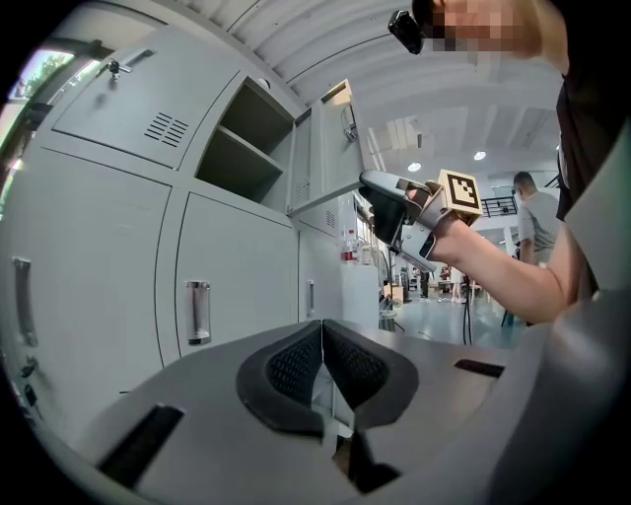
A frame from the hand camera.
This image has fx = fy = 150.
est. distance the spot at (x=451, y=223) to the spot at (x=276, y=244) (cm): 36
est. distance the spot at (x=402, y=157) to the spot at (x=370, y=178) (cm): 598
est. distance the spot at (x=410, y=131) to the spot at (x=304, y=255) (cm): 545
